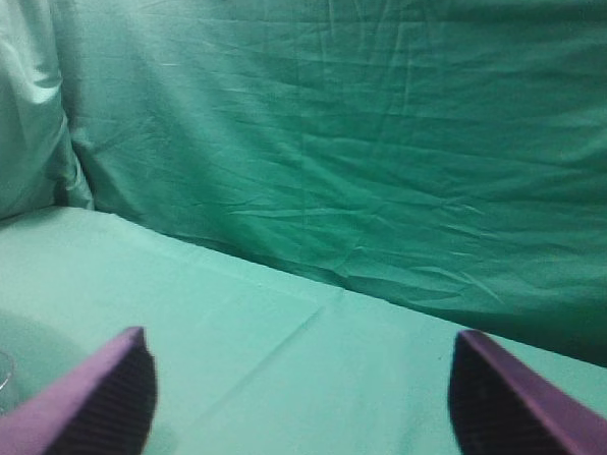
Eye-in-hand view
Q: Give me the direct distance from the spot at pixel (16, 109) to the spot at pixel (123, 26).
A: Around 0.208 meters, point to point.
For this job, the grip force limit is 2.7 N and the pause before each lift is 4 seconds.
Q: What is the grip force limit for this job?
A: 2.7 N
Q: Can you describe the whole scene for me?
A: A flat, pale green surface stretches out in front of a wrinkled, darker green fabric backdrop. Two blurry, dark gripper fingers reach in from the lower corners, and part of a clear, shiny object shows at the left edge. The area between the fingers looks empty.
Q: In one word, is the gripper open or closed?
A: Open
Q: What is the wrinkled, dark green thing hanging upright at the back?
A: A green cloth backdrop
